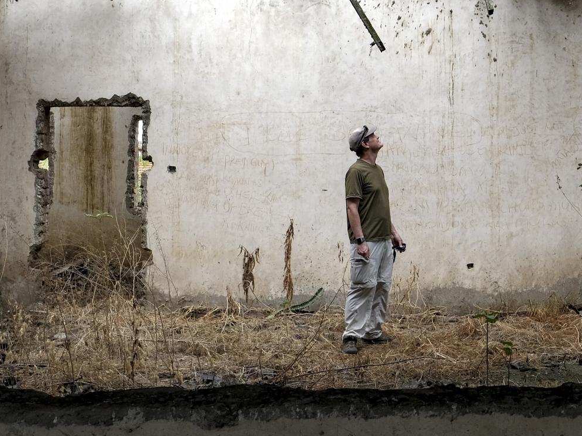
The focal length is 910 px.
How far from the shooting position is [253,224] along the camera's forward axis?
8.44m

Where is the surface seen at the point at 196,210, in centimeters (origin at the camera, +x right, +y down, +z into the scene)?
(-83, -8, 847)

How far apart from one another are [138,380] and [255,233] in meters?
3.26

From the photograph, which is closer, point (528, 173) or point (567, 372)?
point (567, 372)

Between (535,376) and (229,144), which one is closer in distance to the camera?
(535,376)

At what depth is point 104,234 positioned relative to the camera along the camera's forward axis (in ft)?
31.4

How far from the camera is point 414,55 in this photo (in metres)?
8.25

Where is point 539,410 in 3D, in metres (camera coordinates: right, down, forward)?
(0.71, 0.55, 2.55)

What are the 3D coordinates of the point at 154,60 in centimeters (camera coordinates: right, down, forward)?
(-122, -144, 847)

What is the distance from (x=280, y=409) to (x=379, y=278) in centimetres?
427

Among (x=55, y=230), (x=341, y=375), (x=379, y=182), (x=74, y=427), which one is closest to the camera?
(x=74, y=427)

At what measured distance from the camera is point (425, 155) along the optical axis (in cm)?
829

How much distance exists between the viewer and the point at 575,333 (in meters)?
7.14

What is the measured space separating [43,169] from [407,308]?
12.4 feet

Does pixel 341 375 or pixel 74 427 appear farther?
pixel 341 375

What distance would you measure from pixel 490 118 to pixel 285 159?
1.93 m

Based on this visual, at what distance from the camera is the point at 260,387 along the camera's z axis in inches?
109

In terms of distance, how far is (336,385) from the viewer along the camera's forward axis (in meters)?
5.40

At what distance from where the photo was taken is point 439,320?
26.0ft

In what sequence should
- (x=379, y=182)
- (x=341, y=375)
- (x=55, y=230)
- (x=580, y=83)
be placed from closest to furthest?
(x=341, y=375) < (x=379, y=182) < (x=580, y=83) < (x=55, y=230)

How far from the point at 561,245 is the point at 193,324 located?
3.35 meters

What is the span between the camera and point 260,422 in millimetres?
2620

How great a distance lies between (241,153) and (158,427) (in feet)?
19.4
